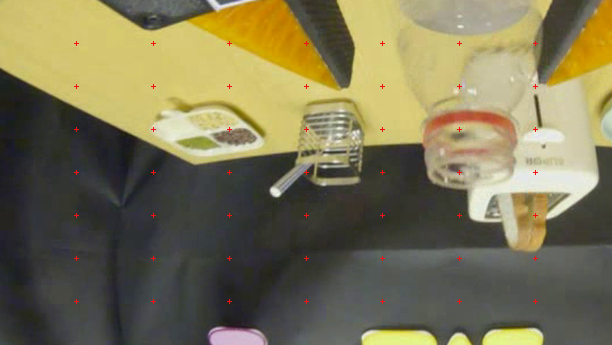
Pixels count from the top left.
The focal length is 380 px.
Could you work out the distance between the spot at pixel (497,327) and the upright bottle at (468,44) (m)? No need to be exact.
0.63 metres
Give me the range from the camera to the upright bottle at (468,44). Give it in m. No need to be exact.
0.12 metres
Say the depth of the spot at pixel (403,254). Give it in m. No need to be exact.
0.64 metres
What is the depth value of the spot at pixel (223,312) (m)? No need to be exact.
0.76 metres
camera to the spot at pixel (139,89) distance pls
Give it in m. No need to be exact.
0.49 metres
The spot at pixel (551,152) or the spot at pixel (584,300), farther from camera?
the spot at pixel (584,300)
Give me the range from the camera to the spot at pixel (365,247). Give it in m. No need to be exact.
0.67 metres
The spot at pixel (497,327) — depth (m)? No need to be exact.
0.55 metres
